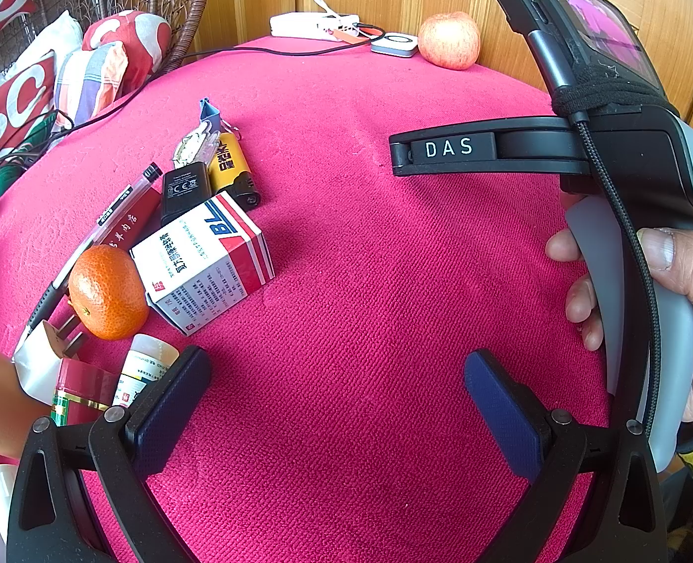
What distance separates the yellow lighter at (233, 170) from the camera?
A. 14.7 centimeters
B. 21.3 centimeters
A
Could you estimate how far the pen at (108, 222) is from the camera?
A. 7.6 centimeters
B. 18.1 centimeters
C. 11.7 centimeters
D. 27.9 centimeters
C
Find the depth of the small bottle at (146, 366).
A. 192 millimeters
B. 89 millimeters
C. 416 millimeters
B
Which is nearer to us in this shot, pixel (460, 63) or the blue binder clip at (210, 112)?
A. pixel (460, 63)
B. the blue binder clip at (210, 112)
B
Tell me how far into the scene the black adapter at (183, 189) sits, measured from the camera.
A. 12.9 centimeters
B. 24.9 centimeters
A
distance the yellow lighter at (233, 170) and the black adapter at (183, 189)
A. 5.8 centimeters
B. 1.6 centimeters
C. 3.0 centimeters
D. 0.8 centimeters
C
